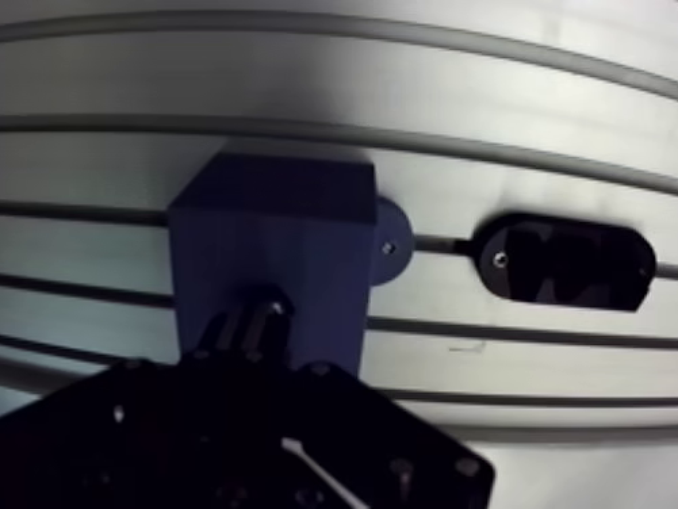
Where along the depth axis is pixel [661, 27], counting from the camera? -> Roughly 19.6 cm.
From pixel [291, 92], how far is pixel [437, 194]? -> Estimated: 8.3 cm.
By what amount is pixel [60, 229] deeper than pixel [276, 167]? -> Pixel [60, 229] sits 3.7 cm further back.
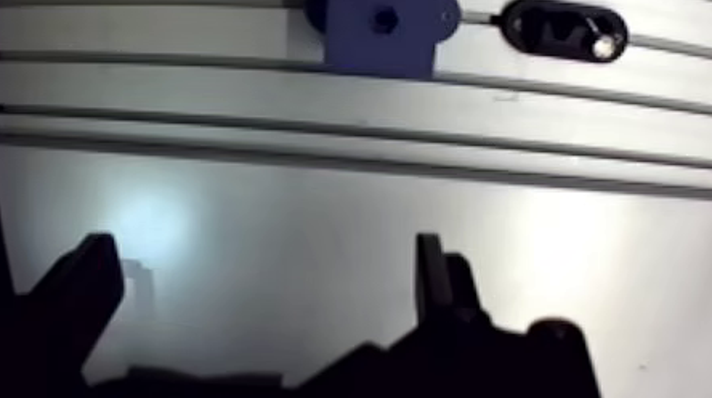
Where along the depth axis is pixel [457, 230], counting from the camera? -> Roughly 51.6 cm.
From pixel [347, 66], how far is pixel [247, 44]? -> Estimated: 10.9 cm.
